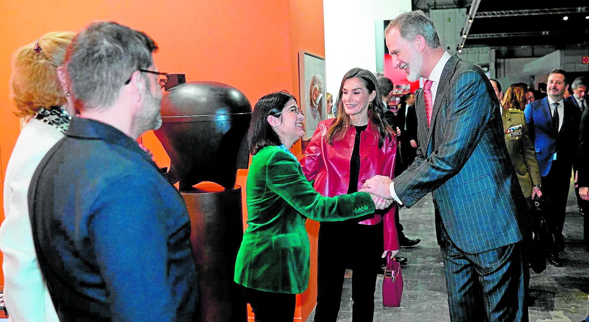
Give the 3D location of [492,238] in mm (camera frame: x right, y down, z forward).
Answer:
(861, 338, 2242)

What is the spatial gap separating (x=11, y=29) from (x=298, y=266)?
2842 millimetres

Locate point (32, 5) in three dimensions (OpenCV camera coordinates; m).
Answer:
(-1.87, -1.10, 3.67)

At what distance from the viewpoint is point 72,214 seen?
1.09 meters

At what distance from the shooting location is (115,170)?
1.06 m

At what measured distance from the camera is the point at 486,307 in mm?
2334

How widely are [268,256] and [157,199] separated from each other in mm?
1274

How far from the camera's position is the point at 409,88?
16.2 meters

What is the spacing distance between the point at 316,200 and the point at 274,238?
0.26 m

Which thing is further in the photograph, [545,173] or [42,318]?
[545,173]

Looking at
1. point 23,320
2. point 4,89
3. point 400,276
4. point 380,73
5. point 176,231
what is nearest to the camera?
point 176,231

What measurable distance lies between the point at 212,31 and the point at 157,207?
261 cm

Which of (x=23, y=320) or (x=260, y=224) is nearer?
(x=23, y=320)

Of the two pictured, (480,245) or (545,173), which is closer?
(480,245)

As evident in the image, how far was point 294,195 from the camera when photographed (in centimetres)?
230

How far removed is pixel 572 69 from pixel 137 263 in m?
23.9

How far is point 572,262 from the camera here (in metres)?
5.18

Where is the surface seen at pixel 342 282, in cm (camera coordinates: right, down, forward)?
(26, 66, 279)

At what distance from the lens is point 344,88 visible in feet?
10.1

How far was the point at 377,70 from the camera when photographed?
8273mm

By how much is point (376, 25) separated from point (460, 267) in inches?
249

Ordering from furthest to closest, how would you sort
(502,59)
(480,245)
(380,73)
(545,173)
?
(502,59) → (380,73) → (545,173) → (480,245)

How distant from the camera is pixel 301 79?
362 cm
